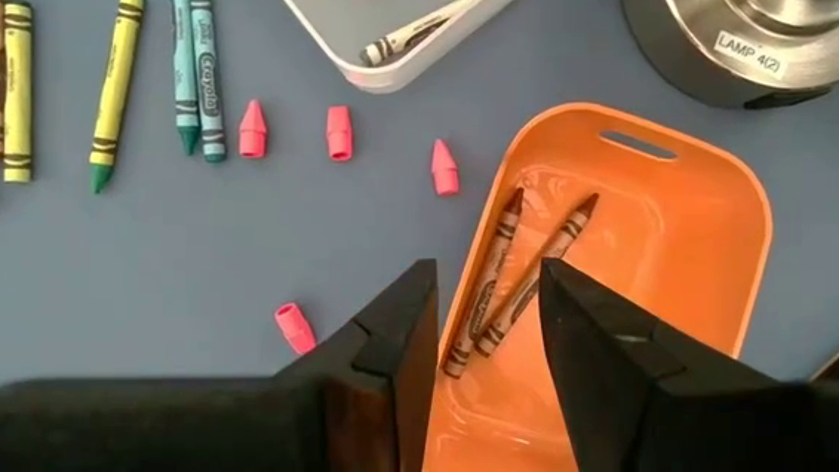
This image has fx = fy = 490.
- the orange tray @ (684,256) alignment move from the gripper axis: Right 9.6 cm / down 4.4 cm.
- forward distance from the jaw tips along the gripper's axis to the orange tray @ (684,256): 9.9 cm.
